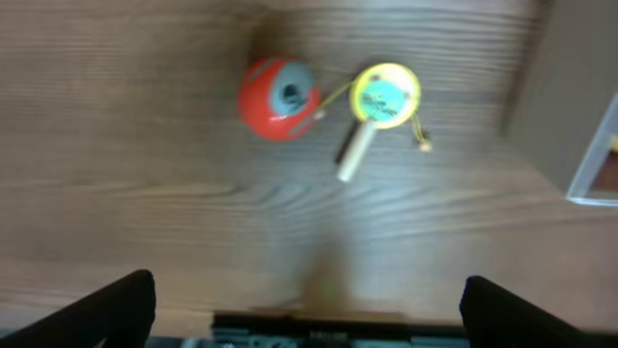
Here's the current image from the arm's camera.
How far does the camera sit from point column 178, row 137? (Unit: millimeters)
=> The depth is 281 millimeters.
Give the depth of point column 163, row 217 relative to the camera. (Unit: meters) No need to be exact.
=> The camera is 0.33 meters from point column 163, row 217.
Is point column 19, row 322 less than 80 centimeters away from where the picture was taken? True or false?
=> true
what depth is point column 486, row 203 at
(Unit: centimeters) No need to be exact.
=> Around 30 centimeters.
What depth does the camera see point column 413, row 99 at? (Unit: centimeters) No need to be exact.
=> About 24 centimeters from the camera.
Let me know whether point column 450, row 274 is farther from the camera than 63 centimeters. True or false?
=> false
